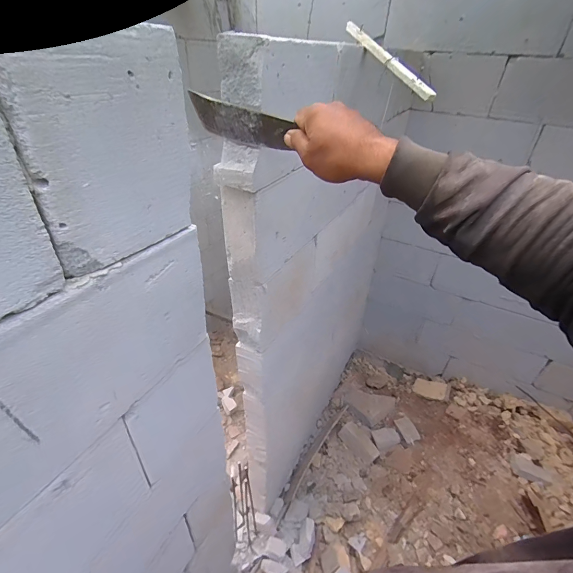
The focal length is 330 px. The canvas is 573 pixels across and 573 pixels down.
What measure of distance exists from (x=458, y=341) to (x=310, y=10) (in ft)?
5.98

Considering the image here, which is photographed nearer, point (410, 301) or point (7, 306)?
point (7, 306)

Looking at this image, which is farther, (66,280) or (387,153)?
(387,153)

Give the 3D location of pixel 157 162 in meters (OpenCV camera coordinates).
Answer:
(-0.133, -0.128, 0.341)

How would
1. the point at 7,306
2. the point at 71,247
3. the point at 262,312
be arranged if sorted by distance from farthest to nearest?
the point at 262,312
the point at 71,247
the point at 7,306

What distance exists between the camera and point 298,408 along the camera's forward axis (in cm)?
173.2

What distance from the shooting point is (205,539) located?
2.674 ft

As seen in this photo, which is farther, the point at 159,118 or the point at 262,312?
the point at 262,312

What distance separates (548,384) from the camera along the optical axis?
5.719ft

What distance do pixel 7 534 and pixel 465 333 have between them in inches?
79.58

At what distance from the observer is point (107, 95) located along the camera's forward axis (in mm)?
275

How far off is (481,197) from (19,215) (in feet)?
1.27

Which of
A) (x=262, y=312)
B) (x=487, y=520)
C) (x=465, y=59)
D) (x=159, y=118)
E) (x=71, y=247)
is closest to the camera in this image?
(x=71, y=247)

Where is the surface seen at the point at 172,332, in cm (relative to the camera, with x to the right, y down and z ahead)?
(-15.7, 6.4, 45.5)

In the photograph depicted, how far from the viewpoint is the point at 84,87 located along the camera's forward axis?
0.26 m

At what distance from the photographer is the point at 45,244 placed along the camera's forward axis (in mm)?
269

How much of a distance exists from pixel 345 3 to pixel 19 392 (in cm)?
167.0

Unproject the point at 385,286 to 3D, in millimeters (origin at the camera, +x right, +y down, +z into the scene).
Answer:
(595, -2, 1975)

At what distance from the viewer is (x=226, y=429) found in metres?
1.70

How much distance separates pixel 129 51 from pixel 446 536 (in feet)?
5.90

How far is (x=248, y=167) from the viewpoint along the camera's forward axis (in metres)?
0.51

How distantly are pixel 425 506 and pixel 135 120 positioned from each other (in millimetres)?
1728

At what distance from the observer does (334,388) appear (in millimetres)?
1985
